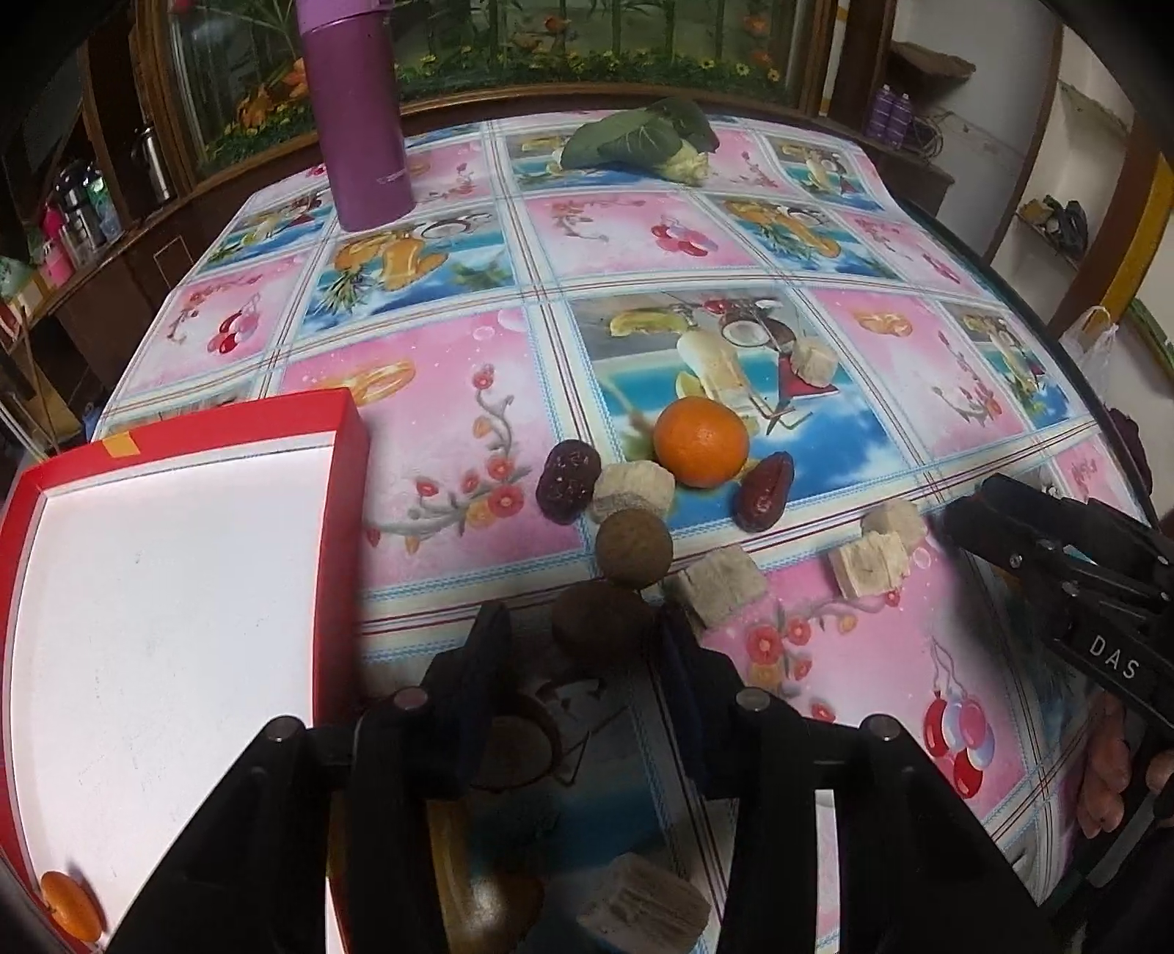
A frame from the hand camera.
Would a person facing the camera see the purple flask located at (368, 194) to the right of the brown round fruit located at (633, 544)? Answer: Yes.
In a depth image where larger numbers mean farther from the camera, which would have the larger value, the brown round fruit located at (633, 544) or the purple flask? Answer: The purple flask.
A laser rangefinder at the camera fires one pulse that strikes both the purple flask and the brown round fruit located at (633, 544). Does the reflection off the purple flask come back earlier? Answer: No.
If a flashlight at the purple flask were aimed straight at the brown round fruit located at (633, 544), which way across the photo would its beam point, right or left? Answer: Right.
If this image loads line by line from the bottom up, which of the brown round fruit located at (633, 544) or the purple flask appears on screen first? Answer: The brown round fruit.
